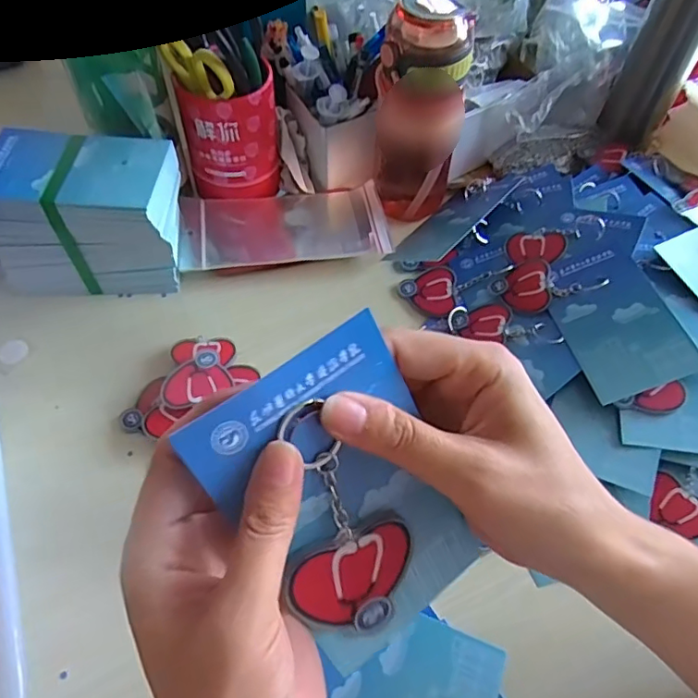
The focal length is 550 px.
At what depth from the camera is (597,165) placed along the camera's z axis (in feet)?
1.90

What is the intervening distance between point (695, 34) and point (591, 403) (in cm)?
40.1

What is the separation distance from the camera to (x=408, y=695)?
0.33 m

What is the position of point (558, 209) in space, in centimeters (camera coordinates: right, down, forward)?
(19.8, -13.2, 51.9)

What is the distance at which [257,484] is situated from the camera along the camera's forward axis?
18.5 centimetres

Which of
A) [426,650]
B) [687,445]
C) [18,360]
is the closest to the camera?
[426,650]

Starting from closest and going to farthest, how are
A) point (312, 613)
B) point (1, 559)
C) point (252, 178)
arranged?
point (312, 613) < point (1, 559) < point (252, 178)

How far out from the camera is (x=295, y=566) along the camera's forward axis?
20.0 cm

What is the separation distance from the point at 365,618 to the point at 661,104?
0.62m

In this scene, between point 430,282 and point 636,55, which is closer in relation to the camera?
point 430,282

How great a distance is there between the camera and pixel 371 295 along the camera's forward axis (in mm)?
507

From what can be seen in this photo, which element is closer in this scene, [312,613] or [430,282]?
[312,613]

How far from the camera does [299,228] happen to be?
2.165 feet

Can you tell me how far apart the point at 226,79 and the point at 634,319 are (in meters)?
0.38

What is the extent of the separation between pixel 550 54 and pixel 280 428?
1.917 feet

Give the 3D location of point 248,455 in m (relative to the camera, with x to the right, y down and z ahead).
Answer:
(-0.034, 0.036, 0.187)

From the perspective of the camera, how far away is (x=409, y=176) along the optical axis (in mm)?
547

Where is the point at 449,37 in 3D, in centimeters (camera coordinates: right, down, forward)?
(8.1, -25.0, 44.0)

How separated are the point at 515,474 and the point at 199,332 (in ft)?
1.13

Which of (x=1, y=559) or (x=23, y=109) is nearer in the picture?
(x=1, y=559)

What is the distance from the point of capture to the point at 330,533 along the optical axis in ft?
0.67

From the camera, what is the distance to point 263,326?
0.48 m

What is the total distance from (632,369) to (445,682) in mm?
252
